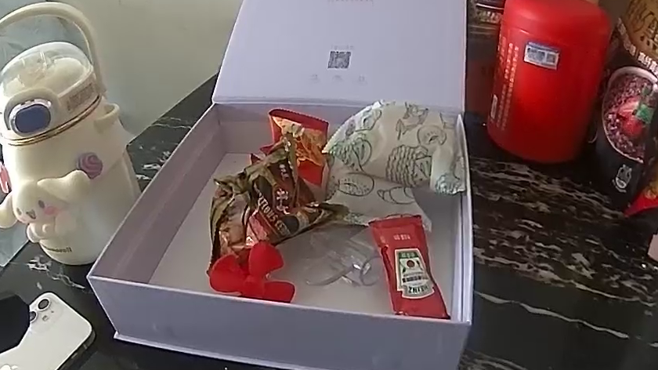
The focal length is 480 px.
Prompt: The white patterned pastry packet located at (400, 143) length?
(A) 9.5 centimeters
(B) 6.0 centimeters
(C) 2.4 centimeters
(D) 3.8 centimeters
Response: A

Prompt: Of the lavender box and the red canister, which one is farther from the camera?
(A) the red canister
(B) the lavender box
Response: B

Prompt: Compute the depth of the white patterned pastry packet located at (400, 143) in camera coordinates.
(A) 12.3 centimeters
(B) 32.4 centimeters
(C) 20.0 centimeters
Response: B

